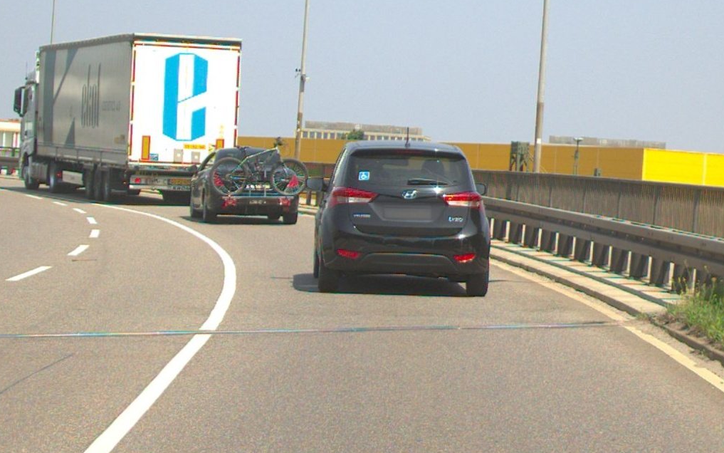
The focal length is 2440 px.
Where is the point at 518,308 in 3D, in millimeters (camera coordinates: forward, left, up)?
(23918, -1539, -802)

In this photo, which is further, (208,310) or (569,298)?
(569,298)

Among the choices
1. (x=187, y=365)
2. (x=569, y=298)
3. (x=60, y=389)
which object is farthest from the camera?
(x=569, y=298)

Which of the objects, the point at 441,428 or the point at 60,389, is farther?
the point at 60,389

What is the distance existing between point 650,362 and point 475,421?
456 cm

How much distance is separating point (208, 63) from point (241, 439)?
143 ft

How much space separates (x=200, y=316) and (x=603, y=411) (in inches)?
297

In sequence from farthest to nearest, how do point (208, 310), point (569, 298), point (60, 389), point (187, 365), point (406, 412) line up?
point (569, 298) → point (208, 310) → point (187, 365) → point (60, 389) → point (406, 412)

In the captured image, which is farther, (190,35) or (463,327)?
(190,35)

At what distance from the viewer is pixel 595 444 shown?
42.8 ft

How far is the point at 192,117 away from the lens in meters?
56.1

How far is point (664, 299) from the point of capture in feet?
80.1

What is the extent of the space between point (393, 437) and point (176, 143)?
4296 cm

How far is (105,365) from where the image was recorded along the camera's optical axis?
671 inches

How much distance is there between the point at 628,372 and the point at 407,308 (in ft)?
20.6

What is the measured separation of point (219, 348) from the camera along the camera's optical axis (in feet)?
60.6

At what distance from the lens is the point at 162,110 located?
55.6m

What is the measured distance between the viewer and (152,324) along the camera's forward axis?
67.7 ft

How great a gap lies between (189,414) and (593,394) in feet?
9.78

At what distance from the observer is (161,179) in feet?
183

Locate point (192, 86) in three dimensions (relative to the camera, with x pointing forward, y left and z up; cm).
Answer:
(5604, 388, 319)

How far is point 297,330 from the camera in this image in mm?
20377

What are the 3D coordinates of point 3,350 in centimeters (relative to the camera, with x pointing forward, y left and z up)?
(1797, 262, -90)
